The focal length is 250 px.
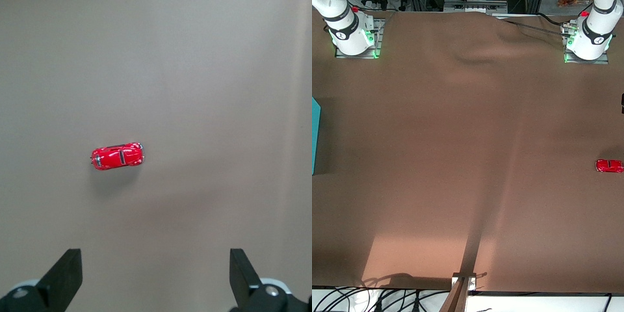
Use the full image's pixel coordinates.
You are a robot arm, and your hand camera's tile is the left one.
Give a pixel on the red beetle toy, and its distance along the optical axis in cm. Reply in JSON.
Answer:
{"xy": [117, 156], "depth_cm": 51.2}

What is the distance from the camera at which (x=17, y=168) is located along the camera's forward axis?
1.867ft

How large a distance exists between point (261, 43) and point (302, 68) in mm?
103

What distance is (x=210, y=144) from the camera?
0.548m

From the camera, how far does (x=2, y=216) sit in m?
0.589

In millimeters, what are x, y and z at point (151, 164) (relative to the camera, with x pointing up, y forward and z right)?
(-18, 562, -10)

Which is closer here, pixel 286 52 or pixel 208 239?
pixel 286 52

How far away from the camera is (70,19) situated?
19.95 inches

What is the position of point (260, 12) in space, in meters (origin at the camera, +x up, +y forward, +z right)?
(0.288, 0.492, 0.209)

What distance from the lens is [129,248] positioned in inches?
23.62

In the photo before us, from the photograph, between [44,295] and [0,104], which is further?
[0,104]

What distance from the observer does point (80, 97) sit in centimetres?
53.8

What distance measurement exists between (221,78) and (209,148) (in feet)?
0.497

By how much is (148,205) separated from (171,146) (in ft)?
0.486

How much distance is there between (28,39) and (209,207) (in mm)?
518

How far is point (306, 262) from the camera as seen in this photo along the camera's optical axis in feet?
1.937

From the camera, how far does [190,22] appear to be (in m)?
0.500

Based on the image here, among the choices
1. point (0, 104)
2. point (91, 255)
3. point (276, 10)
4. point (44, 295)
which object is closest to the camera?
point (44, 295)
